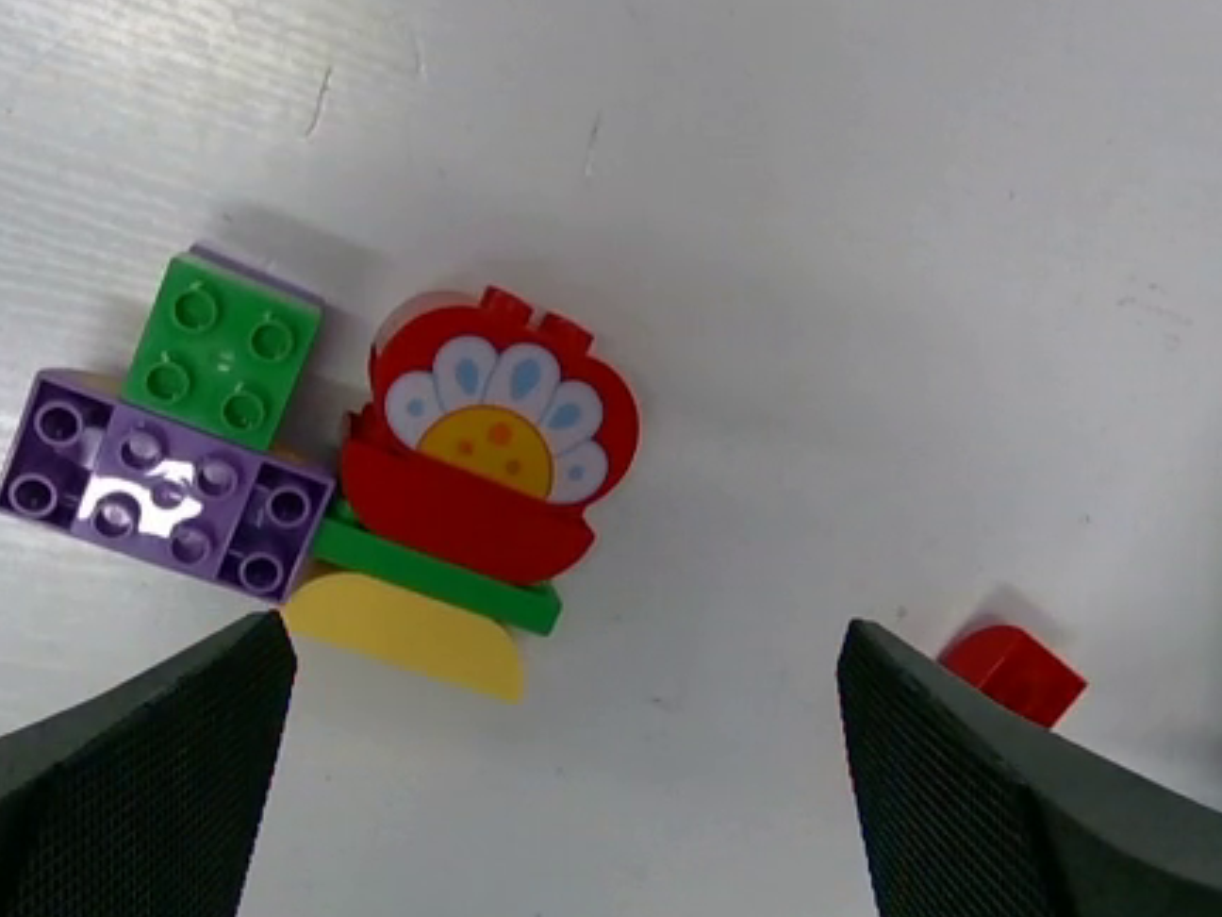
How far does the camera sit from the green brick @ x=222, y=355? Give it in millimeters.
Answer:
I'd estimate 228mm.
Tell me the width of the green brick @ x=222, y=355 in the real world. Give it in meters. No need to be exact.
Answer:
Something like 0.03m.
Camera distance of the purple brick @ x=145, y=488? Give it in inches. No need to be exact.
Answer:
9in, roughly.
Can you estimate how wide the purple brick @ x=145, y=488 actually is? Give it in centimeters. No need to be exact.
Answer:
Best guess: 3cm.
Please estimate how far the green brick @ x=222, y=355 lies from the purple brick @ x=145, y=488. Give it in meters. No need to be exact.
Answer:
Best guess: 0.03m.
